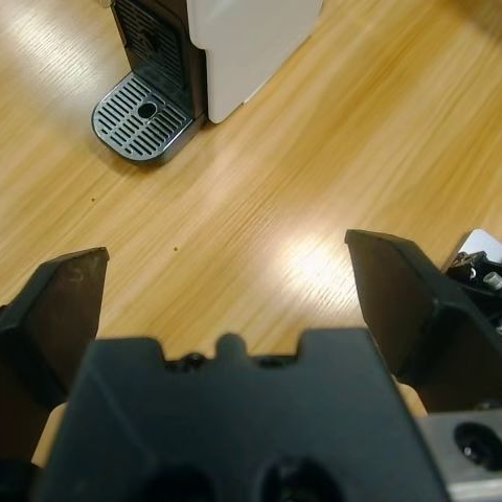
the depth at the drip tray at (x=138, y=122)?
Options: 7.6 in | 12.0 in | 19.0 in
12.0 in
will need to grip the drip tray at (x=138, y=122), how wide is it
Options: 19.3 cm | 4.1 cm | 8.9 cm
8.9 cm
